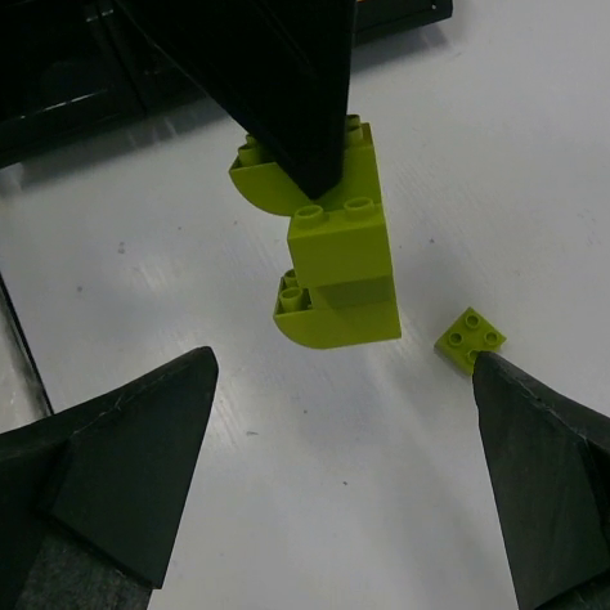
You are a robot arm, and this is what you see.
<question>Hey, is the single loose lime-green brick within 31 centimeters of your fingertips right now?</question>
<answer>Yes.</answer>
